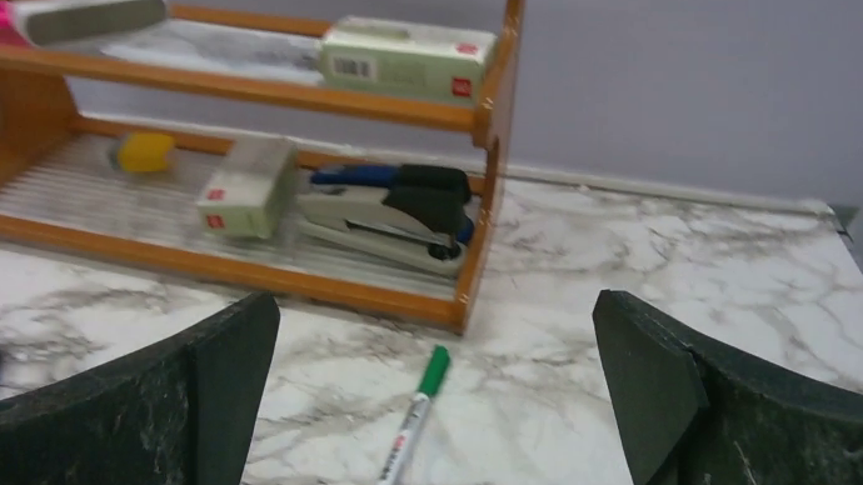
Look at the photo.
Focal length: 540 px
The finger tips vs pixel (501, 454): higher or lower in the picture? higher
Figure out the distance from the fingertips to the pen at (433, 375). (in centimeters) 23.4
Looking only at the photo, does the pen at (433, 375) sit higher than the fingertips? no
